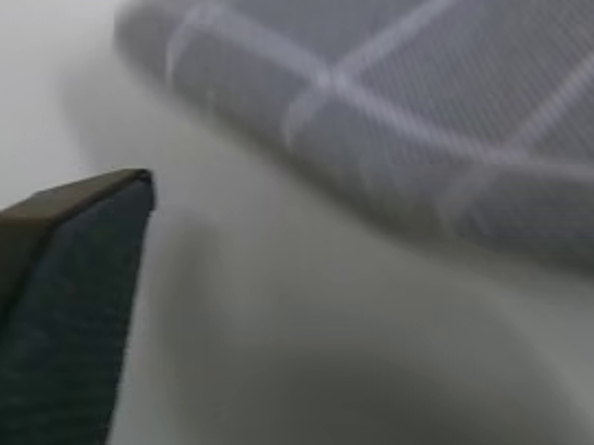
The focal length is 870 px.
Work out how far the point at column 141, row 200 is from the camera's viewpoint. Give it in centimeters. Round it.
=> 10
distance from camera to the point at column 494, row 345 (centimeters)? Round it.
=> 11
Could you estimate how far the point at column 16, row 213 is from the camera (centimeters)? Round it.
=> 8
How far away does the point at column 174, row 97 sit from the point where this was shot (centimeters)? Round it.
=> 14
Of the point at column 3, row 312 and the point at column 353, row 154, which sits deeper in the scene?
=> point at column 353, row 154
